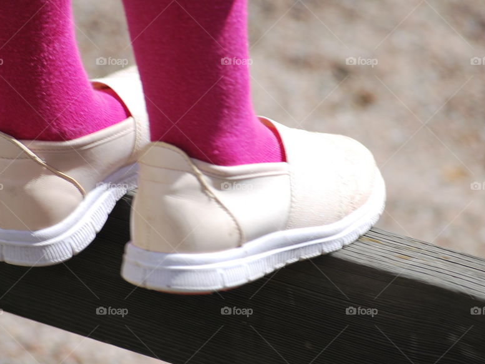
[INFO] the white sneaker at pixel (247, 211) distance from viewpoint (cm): 62.8
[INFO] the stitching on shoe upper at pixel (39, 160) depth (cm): 63.3
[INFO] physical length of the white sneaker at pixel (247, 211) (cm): 17.0
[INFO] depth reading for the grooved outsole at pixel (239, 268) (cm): 63.0
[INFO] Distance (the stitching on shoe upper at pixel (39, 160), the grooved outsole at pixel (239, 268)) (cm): 14.8
